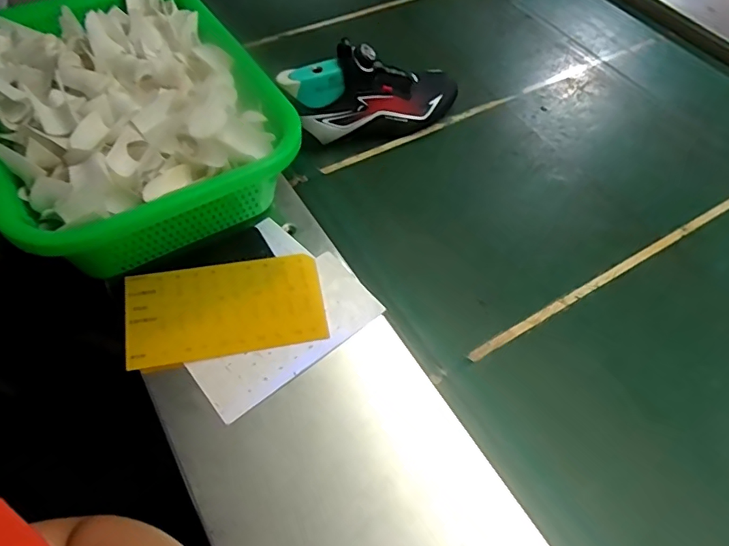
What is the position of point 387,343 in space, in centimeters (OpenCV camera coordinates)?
(2.3, 7.2, 51.8)

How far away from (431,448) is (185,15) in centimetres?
58.6

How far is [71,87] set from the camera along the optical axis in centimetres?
52.8

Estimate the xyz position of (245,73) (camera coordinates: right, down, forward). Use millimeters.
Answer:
(-133, -222, 557)

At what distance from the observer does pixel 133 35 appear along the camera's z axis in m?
0.58

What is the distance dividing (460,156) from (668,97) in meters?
0.38

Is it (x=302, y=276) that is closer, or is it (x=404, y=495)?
(x=404, y=495)

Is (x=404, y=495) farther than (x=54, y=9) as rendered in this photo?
No

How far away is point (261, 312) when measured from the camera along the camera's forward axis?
19.97 inches

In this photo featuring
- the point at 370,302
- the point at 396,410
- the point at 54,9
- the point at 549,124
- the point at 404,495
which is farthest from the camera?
the point at 549,124

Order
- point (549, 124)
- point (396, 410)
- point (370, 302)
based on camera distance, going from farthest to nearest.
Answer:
point (549, 124) → point (370, 302) → point (396, 410)

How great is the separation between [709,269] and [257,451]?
0.56 meters

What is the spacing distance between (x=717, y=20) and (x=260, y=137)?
0.90 metres

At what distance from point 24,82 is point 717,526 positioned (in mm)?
817

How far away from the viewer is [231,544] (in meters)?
0.40

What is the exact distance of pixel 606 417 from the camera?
534mm

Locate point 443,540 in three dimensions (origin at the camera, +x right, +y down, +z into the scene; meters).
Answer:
(0.064, 0.217, 0.412)

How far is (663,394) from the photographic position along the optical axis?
0.55 m

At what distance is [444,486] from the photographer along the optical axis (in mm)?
439

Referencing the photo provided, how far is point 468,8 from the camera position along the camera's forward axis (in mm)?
958

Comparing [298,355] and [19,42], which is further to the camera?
[19,42]

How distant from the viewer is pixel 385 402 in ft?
1.58

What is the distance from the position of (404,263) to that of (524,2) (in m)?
0.68
